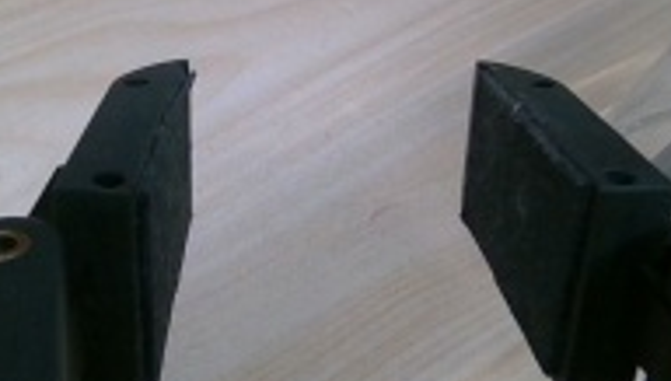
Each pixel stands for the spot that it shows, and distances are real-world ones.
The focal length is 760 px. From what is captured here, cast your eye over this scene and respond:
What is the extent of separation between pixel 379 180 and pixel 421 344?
1.76 inches

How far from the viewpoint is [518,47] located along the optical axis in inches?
9.47

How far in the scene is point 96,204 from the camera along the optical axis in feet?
0.259

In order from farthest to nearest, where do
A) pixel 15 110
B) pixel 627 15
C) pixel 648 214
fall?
pixel 627 15
pixel 15 110
pixel 648 214

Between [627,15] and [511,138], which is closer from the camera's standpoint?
[511,138]

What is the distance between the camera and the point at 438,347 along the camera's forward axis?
18.8cm

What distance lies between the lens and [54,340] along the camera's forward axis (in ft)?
0.205

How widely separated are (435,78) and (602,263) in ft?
0.487

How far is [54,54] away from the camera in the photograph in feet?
0.671

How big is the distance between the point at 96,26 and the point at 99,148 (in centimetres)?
13.8

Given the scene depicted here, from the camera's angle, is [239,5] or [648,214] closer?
[648,214]

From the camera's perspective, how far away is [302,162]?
8.05 inches

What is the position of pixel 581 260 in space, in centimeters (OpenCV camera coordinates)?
(2.7, 0.7, 8.5)

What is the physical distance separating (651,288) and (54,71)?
0.549ft

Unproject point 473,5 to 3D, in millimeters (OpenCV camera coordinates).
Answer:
(44, -60, 246)

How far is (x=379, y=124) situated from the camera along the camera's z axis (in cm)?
21.5

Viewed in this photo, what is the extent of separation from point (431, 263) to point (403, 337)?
2.1 cm

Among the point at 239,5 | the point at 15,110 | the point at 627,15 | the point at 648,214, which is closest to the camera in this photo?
the point at 648,214

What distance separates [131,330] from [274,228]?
109mm

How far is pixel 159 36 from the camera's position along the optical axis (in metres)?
0.214

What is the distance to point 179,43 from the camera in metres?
0.215

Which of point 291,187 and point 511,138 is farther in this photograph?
point 291,187

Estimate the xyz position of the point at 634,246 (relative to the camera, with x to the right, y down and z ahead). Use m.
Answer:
(0.032, 0.006, 0.085)
